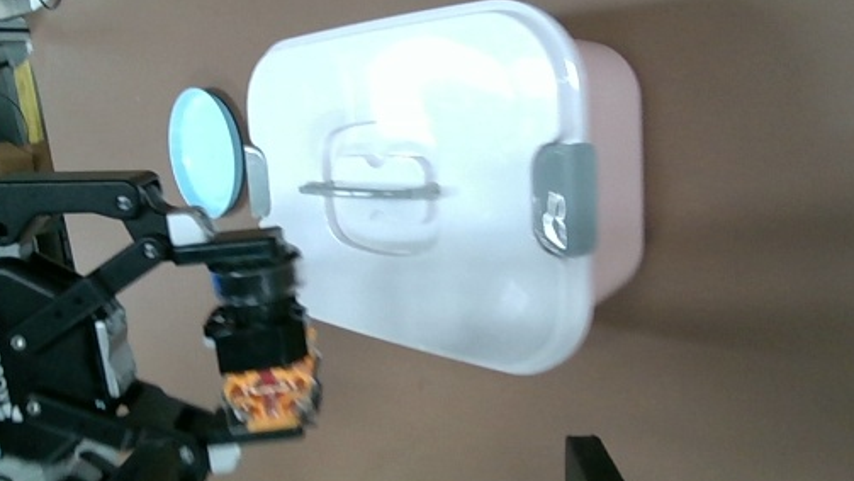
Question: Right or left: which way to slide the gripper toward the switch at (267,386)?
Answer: Relative to my fingers, the switch at (267,386) is on my left.

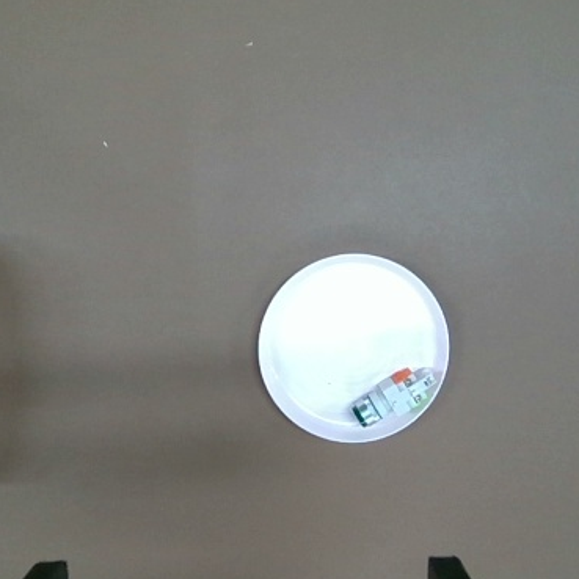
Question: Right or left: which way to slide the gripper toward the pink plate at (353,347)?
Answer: Relative to my fingers, the pink plate at (353,347) is on my right.

